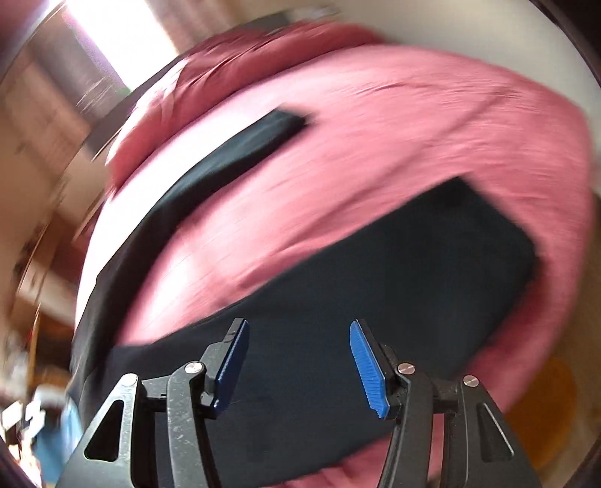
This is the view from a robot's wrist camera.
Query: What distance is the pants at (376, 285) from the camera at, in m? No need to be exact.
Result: The camera is 0.20 m from the pants at (376, 285).
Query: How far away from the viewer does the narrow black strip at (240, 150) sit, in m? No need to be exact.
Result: It's 0.39 m away.
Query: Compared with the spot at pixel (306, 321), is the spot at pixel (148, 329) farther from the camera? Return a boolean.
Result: true
